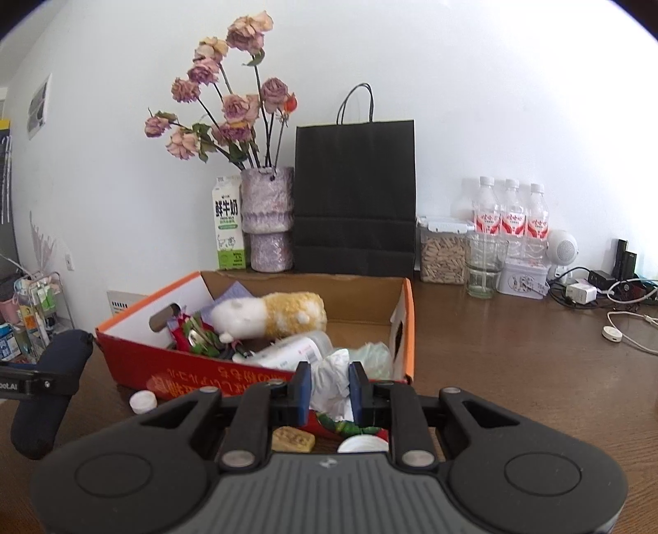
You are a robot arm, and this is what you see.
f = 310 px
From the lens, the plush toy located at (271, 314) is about 0.357 m away.
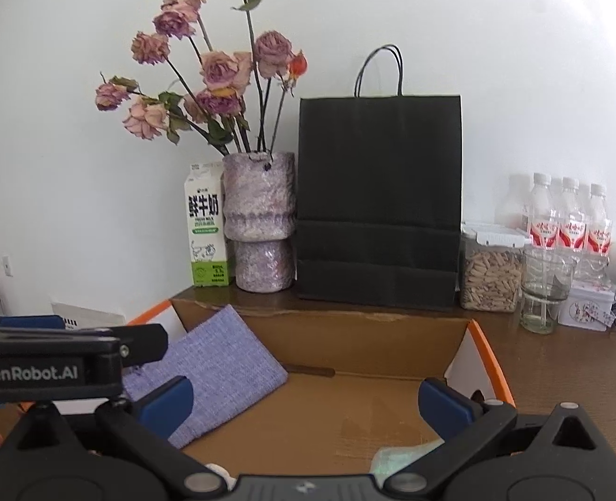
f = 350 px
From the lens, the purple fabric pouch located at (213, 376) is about 0.305 m away.
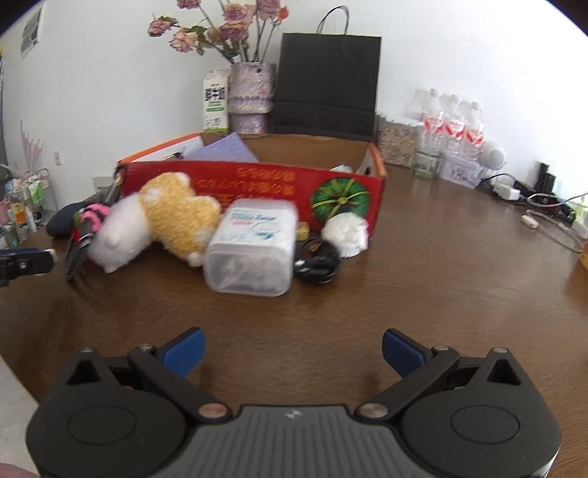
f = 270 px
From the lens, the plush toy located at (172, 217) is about 0.214 m away.
